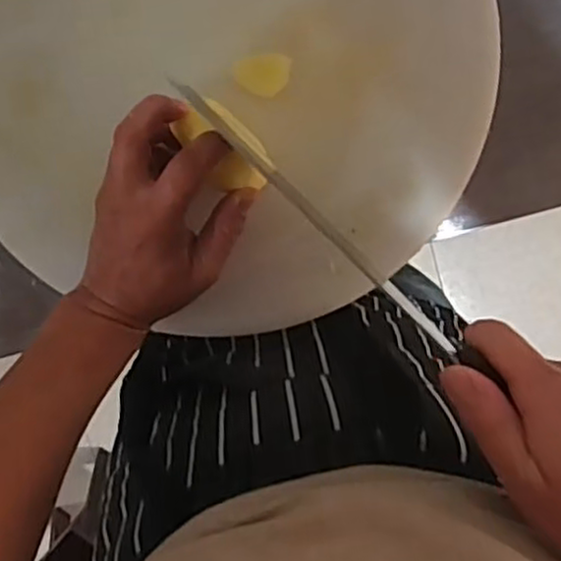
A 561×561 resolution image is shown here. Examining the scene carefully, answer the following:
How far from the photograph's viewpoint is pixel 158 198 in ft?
1.284

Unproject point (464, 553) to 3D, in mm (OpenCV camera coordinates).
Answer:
(76, 111, 323)

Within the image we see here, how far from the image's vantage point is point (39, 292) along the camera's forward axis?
50.4 centimetres

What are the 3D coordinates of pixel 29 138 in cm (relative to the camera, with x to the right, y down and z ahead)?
(-16.3, -9.3, 42.8)

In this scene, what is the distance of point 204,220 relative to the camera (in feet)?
1.423

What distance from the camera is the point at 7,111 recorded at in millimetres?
421

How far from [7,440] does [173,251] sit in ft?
0.439

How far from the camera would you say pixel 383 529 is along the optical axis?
1.109 ft

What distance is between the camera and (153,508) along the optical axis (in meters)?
0.436

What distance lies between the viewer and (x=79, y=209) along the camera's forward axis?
1.463 feet

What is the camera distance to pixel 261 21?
16.87 inches

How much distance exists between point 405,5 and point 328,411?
0.257m

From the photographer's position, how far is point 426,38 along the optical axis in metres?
0.435

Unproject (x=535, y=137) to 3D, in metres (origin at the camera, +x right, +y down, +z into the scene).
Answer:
(0.178, -0.103, 0.485)

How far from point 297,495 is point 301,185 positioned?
7.78 inches
